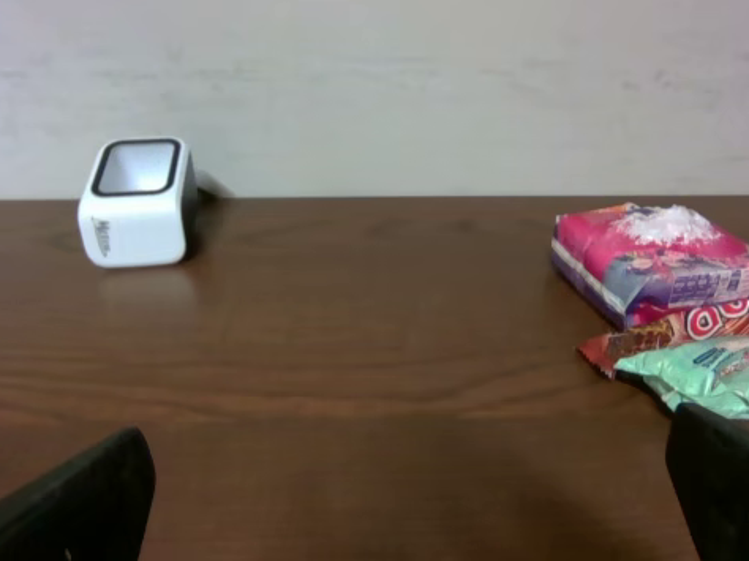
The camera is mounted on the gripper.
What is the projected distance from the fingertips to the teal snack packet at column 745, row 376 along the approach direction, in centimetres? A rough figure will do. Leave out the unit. 18
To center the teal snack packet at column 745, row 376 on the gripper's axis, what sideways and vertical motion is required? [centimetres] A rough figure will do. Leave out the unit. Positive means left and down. -21, 11
